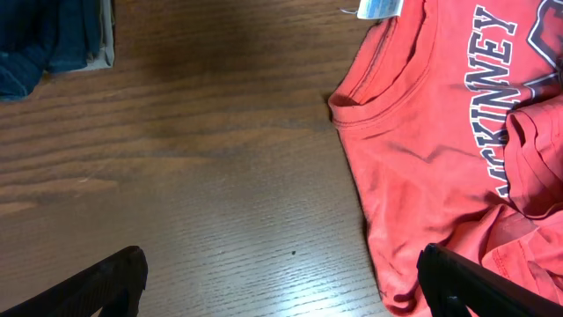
How much should the hand move in the plane perpendicular to the gripper's axis to point right at the red T-shirt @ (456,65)? Round it. Answer in a sentence. Answer: Move 0.16m right and 0.04m up.
